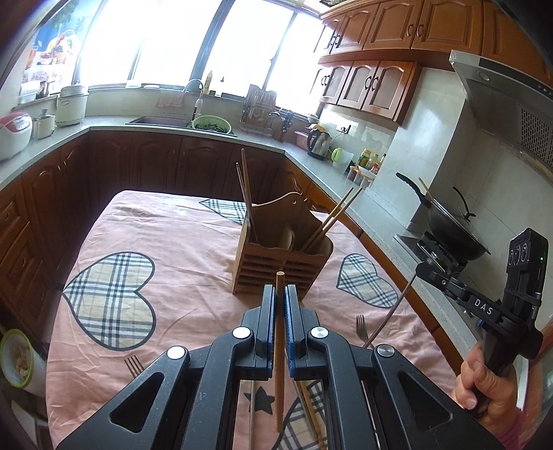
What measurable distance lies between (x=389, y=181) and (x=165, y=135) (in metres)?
1.43

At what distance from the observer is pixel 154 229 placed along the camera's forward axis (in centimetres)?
46.8

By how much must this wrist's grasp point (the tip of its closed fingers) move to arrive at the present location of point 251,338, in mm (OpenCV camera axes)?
(-9, 2, -58)

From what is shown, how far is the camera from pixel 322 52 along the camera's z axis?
1511 mm

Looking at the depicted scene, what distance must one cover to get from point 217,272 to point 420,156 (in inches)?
43.05

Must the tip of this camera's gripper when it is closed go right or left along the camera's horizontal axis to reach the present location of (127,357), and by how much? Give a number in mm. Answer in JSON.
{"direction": "left", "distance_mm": 215}

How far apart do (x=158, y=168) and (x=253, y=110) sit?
992 mm

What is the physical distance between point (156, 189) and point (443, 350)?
70.27 inches

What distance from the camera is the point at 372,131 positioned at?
4.948ft

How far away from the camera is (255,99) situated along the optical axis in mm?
1673

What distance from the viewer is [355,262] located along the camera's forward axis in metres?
0.62

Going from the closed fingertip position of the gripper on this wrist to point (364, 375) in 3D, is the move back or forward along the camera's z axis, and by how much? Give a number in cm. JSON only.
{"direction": "back", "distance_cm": 7.1}

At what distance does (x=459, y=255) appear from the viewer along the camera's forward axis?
638mm

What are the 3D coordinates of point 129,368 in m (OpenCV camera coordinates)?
(-0.208, 0.186, 0.213)

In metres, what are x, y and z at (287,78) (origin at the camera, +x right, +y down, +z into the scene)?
(0.121, -1.675, 1.877)

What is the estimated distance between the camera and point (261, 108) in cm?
174.5

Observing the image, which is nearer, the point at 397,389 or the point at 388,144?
the point at 397,389

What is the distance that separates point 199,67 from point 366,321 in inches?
89.49

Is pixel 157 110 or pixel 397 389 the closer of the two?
pixel 397 389

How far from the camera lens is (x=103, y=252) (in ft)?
1.16

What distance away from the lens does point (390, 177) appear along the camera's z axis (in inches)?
43.32

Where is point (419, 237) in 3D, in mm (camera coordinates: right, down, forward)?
(715, 5, 927)

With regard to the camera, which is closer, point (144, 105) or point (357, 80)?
point (357, 80)

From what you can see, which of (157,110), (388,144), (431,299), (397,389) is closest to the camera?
(397,389)

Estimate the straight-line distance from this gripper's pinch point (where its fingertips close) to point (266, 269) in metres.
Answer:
0.25

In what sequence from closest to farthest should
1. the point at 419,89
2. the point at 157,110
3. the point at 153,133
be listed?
the point at 419,89 → the point at 153,133 → the point at 157,110

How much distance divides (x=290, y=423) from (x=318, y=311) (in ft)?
0.79
